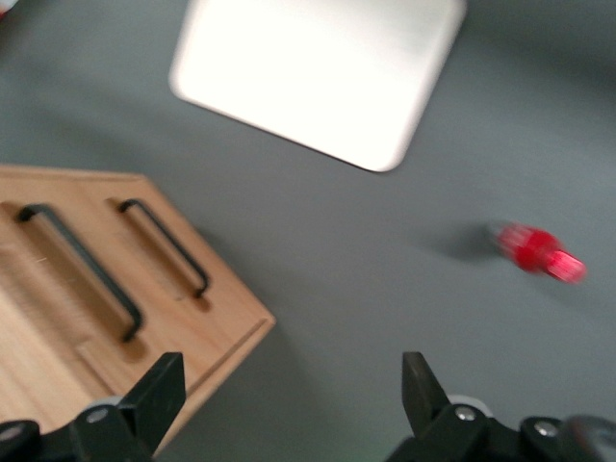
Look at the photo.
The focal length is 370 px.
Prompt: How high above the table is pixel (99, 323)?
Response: Its height is 10.7 in.

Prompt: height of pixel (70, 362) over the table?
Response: Its height is 12.6 in.

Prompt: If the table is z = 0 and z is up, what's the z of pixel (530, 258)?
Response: It's 4.2 in up.

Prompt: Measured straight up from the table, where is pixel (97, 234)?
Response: It's 7.4 in up.

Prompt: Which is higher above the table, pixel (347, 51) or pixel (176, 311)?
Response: It's pixel (176, 311).

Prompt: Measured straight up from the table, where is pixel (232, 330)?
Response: It's 4.5 in up.

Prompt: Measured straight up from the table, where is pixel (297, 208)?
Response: Its height is 0.0 in.

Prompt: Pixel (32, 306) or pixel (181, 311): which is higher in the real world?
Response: Pixel (32, 306) is higher.

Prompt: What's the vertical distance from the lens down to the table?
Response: It's 22.1 in up.

